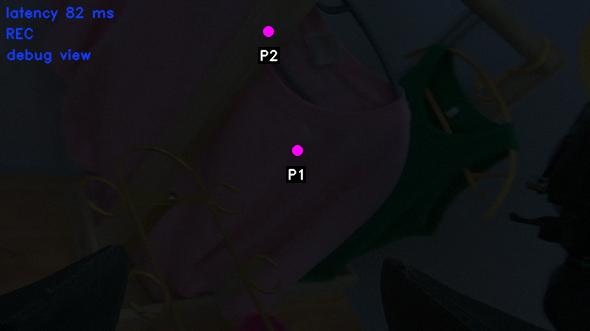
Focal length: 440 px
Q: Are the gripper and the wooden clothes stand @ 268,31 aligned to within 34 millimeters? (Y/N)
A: N.
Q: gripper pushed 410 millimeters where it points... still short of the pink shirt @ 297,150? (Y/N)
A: N.
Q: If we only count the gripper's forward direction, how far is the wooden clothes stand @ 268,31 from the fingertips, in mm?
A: Approx. 285 millimeters.
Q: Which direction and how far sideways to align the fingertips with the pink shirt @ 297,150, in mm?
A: Right 42 millimeters.
